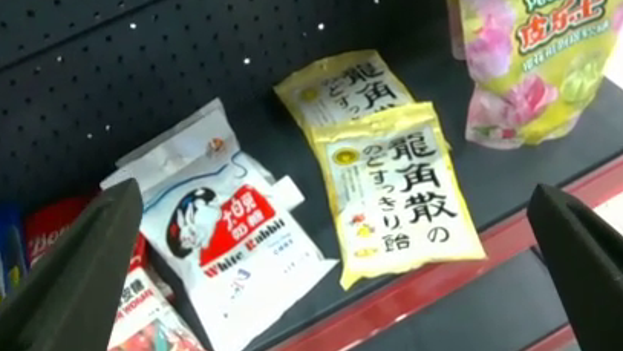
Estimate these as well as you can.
Question: Give me the direct distance from pixel (x=463, y=124) to pixel (x=248, y=178). Report lengths in inches.
Answer: around 9.6 inches

Question: Give me the direct distance from pixel (x=204, y=183) to pixel (x=545, y=20). Report lengths in inches.
Answer: around 13.5 inches

Question: Give me the direct distance from pixel (x=565, y=249) to pixel (x=9, y=134). Report lengths in inches.
Answer: around 21.2 inches

